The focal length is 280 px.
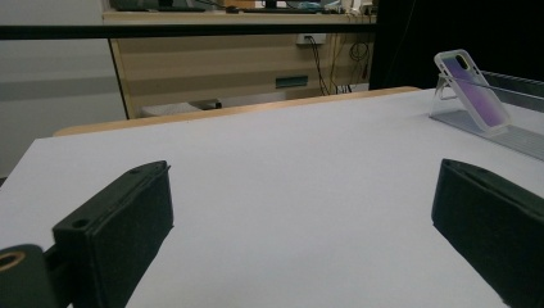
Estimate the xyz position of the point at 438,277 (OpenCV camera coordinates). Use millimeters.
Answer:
(114, 86, 191)

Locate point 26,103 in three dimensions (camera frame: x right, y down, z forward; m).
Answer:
(-1.054, -0.216, 1.180)

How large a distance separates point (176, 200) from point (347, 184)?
0.565ft

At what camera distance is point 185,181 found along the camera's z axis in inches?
11.52

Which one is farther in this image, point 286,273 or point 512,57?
point 512,57

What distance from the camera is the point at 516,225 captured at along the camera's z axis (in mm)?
66

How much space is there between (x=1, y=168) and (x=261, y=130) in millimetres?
1472

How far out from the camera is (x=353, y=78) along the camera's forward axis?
6.003 feet

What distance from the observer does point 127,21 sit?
3.895ft

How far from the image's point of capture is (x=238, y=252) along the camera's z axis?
8.26 inches

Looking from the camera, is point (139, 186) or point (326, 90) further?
point (326, 90)

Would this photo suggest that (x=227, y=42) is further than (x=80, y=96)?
Yes

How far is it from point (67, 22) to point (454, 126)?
1377mm

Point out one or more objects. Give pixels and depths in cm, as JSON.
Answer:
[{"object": "case", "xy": [474, 90], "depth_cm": 40.5}]

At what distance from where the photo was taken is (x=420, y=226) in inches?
9.34

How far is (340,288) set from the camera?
18.3 centimetres

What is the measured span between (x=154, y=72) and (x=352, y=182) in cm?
132.3

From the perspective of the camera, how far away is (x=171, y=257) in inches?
8.03
